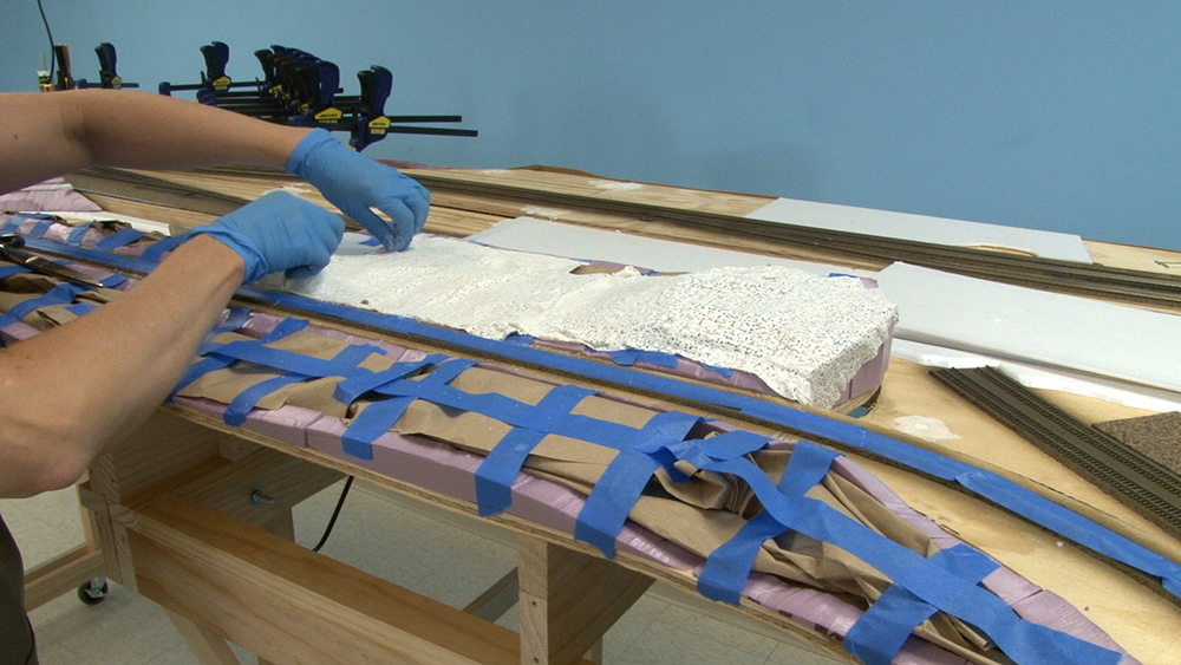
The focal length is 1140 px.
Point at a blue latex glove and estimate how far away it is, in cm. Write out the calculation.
Pixel: (279, 235)
Edges: (190, 232), (339, 239)
Size in pixels = sqrt((339 - 190)^2 + (239 - 232)^2) = 149 px
True size ≈ 15.6 cm
Depth = focal length * true size / size in pixels = 1140 * 15.6 / 149 = 119.4 cm
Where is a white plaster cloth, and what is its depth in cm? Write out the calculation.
Pixel: (632, 311)
Edges: (287, 282), (882, 339)
Size in pixels = sqrt((882 - 287)^2 + (339 - 282)^2) = 598 px
True size ≈ 59.2 cm
Depth = focal length * true size / size in pixels = 1140 * 59.2 / 598 = 112.9 cm
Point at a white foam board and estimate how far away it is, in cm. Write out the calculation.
Pixel: (627, 249)
Edges: (468, 239), (850, 271)
Size in pixels = sqrt((850 - 468)^2 + (271 - 239)^2) = 383 px
True size ≈ 50.9 cm
Depth = focal length * true size / size in pixels = 1140 * 50.9 / 383 = 151.5 cm
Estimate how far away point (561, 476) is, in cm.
91.7
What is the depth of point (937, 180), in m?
2.25
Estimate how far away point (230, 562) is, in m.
1.18
